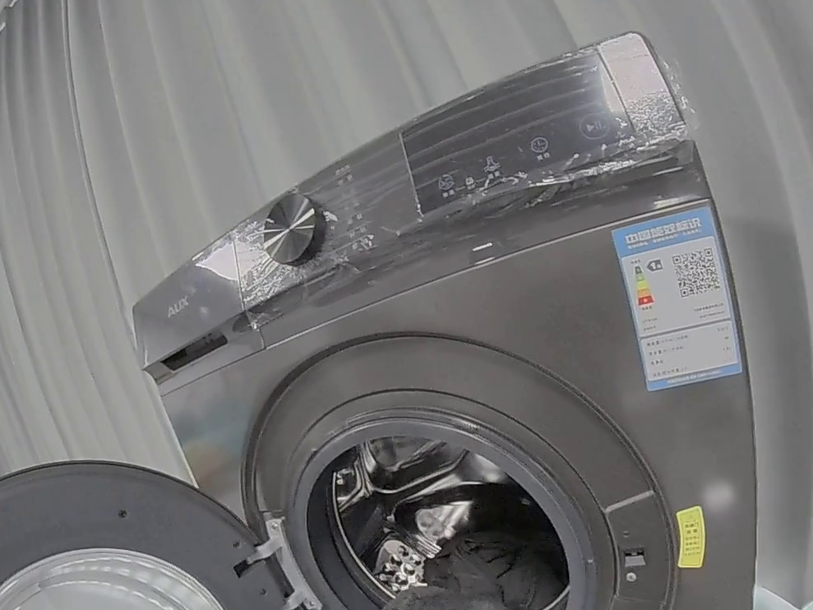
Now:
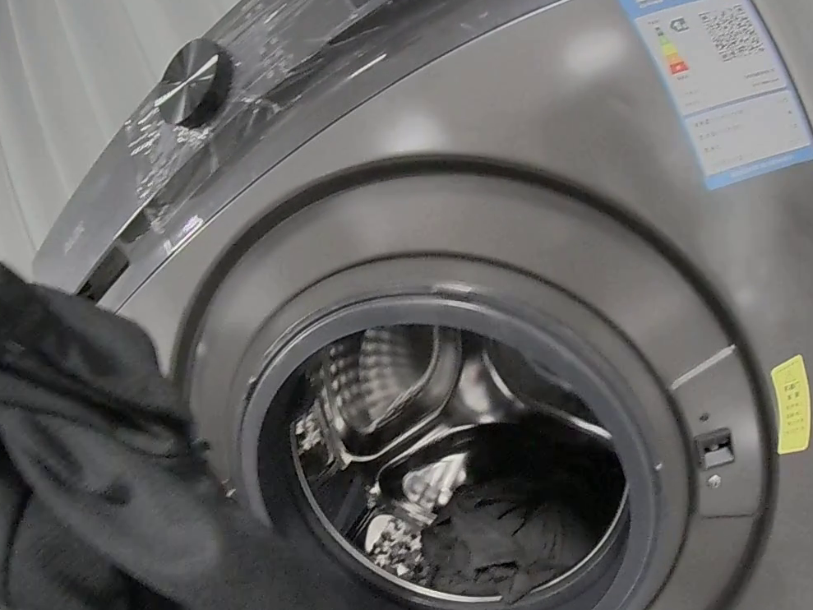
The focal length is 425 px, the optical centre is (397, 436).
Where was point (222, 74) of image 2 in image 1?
[319, 233]
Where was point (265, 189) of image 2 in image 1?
[339, 326]
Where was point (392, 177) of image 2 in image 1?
[431, 341]
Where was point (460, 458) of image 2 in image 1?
[466, 505]
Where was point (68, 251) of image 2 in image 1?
[172, 315]
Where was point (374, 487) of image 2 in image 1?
[390, 516]
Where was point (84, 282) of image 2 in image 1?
[188, 343]
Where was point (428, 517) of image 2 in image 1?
[433, 548]
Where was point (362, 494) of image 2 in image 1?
[380, 521]
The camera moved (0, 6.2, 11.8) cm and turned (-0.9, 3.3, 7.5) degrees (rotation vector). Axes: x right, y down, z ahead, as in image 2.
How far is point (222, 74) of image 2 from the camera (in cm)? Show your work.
In image 1: (319, 233)
Lens distortion: too large to triangulate
Depth by eye ≈ 20.2 cm
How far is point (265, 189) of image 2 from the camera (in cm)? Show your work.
In image 1: (339, 326)
Lens distortion: too large to triangulate
Depth by eye ≈ 23.6 cm
